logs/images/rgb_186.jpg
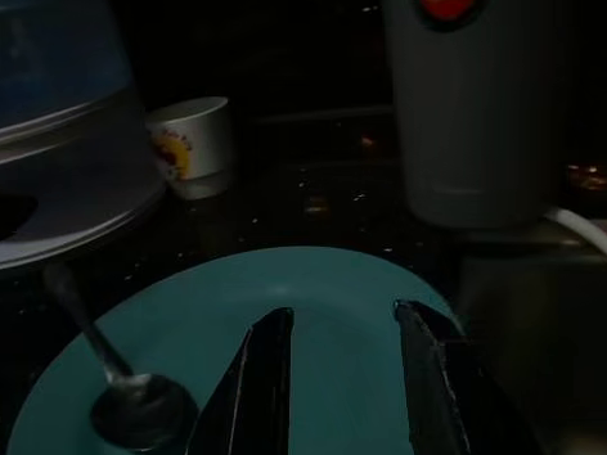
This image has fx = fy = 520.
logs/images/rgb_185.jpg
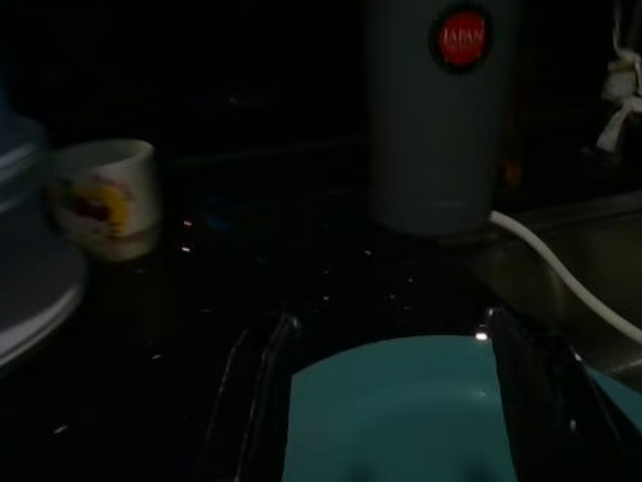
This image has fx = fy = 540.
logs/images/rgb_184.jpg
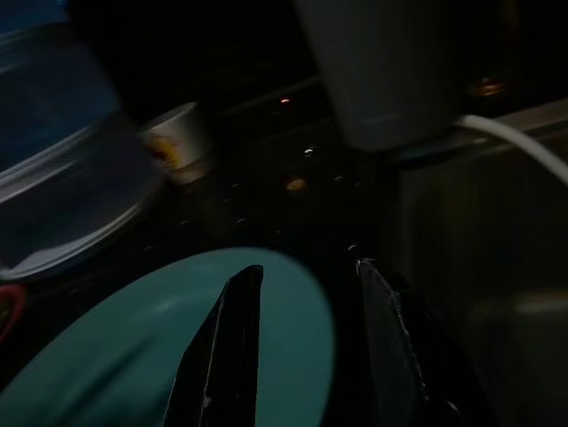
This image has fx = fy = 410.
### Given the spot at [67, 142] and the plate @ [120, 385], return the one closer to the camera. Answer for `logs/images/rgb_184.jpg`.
the plate @ [120, 385]

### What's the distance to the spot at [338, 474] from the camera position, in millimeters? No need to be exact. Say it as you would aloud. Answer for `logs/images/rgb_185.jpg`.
two hundred thirty-eight millimetres

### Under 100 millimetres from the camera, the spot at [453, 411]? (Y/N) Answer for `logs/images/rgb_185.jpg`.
N

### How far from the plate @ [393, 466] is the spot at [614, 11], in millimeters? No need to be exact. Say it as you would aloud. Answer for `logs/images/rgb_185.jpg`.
five hundred thirty-four millimetres

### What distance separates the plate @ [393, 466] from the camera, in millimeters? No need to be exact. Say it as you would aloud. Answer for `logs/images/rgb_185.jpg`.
two hundred forty-one millimetres

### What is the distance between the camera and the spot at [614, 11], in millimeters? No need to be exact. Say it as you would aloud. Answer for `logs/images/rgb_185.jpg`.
five hundred forty-two millimetres

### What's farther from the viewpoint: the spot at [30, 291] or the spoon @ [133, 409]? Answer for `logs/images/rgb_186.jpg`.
the spot at [30, 291]

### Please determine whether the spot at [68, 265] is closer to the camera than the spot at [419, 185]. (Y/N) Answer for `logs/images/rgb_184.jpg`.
N

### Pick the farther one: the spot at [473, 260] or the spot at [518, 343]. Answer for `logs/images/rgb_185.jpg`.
the spot at [473, 260]

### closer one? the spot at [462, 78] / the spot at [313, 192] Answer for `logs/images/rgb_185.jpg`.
the spot at [462, 78]

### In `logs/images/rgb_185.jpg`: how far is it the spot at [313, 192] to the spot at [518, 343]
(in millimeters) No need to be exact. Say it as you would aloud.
four hundred sixty millimetres

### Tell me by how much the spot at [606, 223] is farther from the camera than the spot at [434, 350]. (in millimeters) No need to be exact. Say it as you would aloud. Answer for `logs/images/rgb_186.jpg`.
two hundred eighty-six millimetres

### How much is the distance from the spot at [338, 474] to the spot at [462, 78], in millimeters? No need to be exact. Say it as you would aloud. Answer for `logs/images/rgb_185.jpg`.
two hundred eighty-seven millimetres

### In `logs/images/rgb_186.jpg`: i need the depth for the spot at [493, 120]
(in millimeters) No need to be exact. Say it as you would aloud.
three hundred twenty-six millimetres

